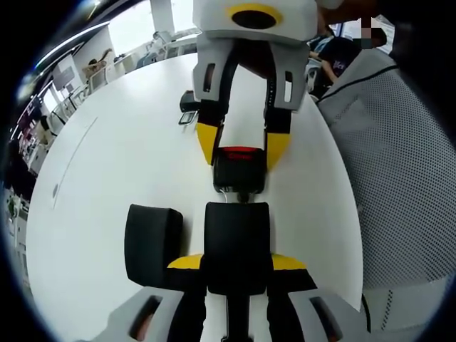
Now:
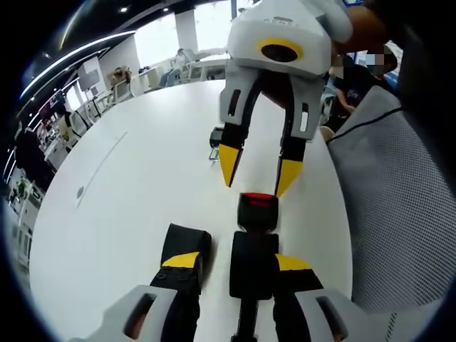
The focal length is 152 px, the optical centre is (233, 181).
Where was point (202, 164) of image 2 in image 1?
[173, 132]
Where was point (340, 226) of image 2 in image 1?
[342, 193]
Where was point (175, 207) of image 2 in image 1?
[143, 185]
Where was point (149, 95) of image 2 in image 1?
[123, 77]
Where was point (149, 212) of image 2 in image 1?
[117, 195]
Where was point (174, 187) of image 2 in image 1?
[143, 163]
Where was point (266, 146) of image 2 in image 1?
[246, 107]
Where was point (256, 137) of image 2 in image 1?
[234, 99]
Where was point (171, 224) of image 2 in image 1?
[132, 205]
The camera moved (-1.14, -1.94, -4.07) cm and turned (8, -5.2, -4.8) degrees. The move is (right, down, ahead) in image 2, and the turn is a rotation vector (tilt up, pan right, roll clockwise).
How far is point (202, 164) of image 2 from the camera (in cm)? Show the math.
Same point in image 1: (173, 132)
Lens distortion: too large to triangulate
Depth by eye ≈ 27.0 cm
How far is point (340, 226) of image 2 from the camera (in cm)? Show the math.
Same point in image 1: (342, 193)
Lens distortion: too large to triangulate
Depth by eye ≈ 18.4 cm
